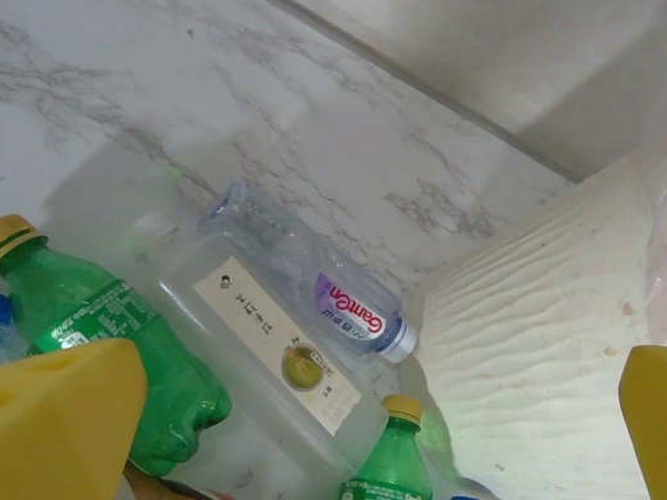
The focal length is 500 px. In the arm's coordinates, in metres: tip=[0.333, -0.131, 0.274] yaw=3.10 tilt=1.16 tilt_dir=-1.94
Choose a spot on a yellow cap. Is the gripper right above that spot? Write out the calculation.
Yellow cap: pixel (4, 234)
Spot straight below the gripper: (112, 454)
Error right in the picture: about -0.086 m
Error up in the picture: about 0.097 m
Picture right, in the arm's axes = (cos(yaw), sin(yaw)) = (cos(3.10), sin(3.10)) = (-0.999, 0.042)
Picture up, in the arm's axes = (-sin(yaw), cos(yaw)) = (-0.042, -0.999)
Move = error right * picture right + error up * picture up = -0.086 * (-0.999, 0.042) + 0.097 * (-0.042, -0.999) = (0.082, -0.101) m
New position = tip + move = (0.333, -0.131) + (0.082, -0.101) = (0.415, -0.232) m
Distance to move = sqrt(0.082^2 + (-0.101)^2) = 0.130 m
Lined up (within 0.02 m)? 0.130 >= 0.02, so no
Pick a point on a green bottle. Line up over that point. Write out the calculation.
Green bottle: pixel (69, 303)
Spot straight below the gripper: (112, 454)
Error right in the picture: about -0.047 m
Error up in the picture: about 0.062 m
Picture right, in the arm's axes = (cos(yaw), sin(yaw)) = (cos(3.10), sin(3.10)) = (-0.999, 0.042)
Picture up, in the arm's axes = (-sin(yaw), cos(yaw)) = (-0.042, -0.999)
Move = error right * picture right + error up * picture up = -0.047 * (-0.999, 0.042) + 0.062 * (-0.042, -0.999) = (0.044, -0.064) m
New position = tip + move = (0.333, -0.131) + (0.044, -0.064) = (0.377, -0.195) m
Distance to move = sqrt(0.044^2 + (-0.064)^2) = 0.078 m
Lined up already (within 0.02 m)? 0.078 >= 0.02, so no
